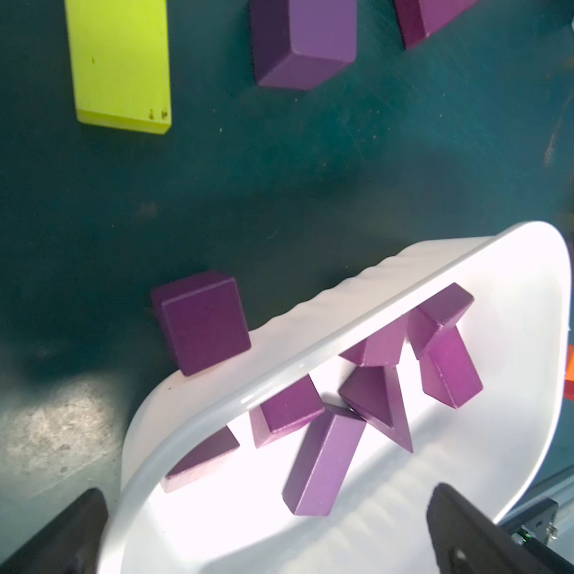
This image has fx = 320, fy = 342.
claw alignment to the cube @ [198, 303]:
2.5 centimeters left, then 3.7 centimeters up
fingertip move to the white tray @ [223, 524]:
2.4 centimeters left, then 9.1 centimeters down, then 4.7 centimeters forward
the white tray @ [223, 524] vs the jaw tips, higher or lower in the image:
lower
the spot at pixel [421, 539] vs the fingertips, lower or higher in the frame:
lower
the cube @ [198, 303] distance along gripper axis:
4.3 centimeters
